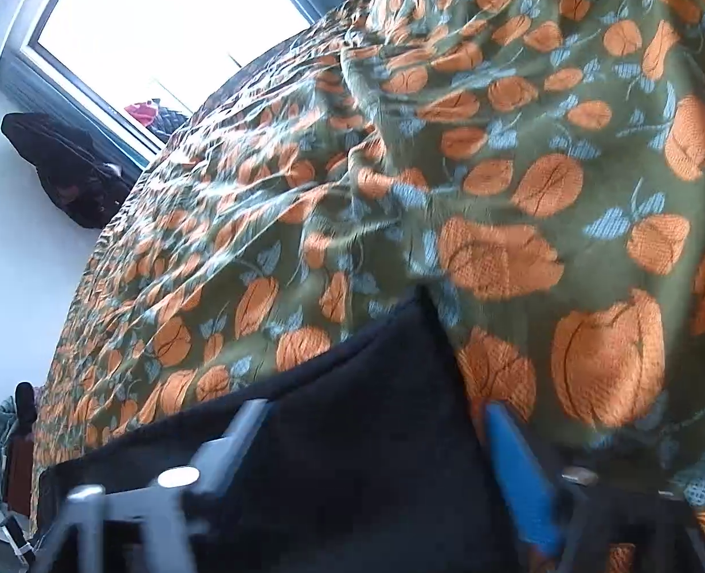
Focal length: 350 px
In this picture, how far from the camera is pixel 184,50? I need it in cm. 194.7 cm
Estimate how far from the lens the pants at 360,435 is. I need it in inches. 6.0 in
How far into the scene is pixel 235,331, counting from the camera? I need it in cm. 26.5 cm
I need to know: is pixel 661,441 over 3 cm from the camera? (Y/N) Y
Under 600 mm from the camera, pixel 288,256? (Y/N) Y
